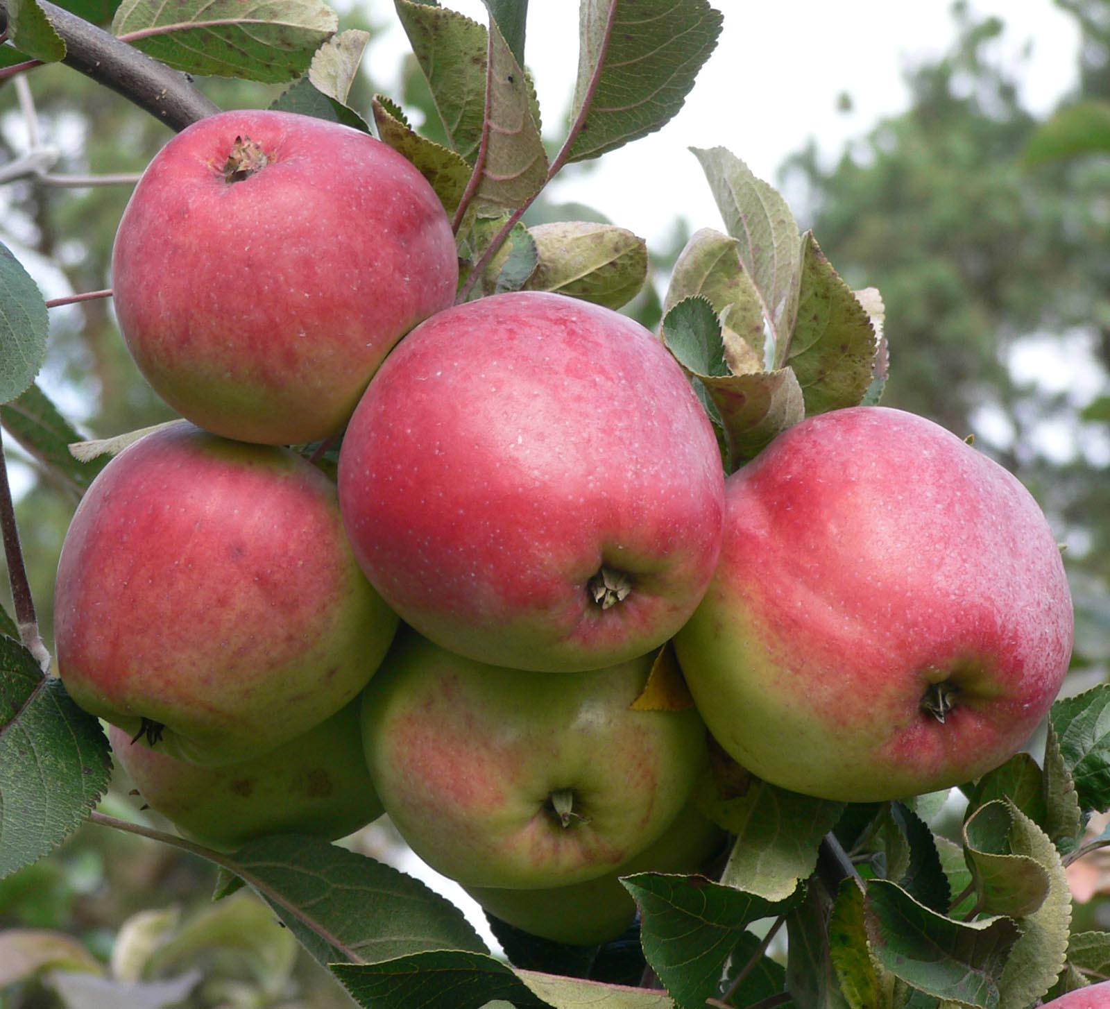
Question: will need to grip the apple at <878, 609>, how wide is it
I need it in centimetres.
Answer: 7.8 cm.

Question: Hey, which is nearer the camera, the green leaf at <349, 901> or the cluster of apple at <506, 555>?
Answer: The cluster of apple.

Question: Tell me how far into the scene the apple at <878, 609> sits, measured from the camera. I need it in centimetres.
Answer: 35.6 cm.

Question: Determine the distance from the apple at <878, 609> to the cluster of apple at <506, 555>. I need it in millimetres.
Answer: 75 mm.

